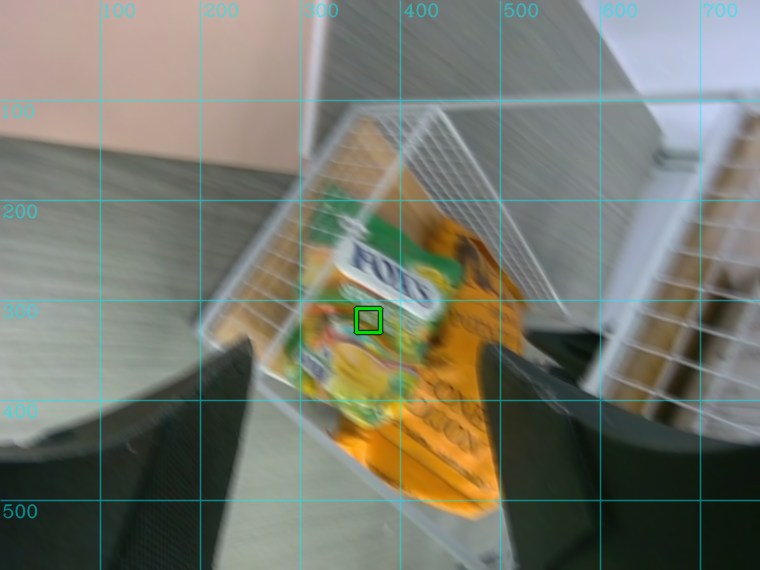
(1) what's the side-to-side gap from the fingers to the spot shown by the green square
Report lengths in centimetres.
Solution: 0.4 cm left
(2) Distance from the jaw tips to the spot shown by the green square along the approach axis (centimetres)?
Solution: Around 10.3 cm
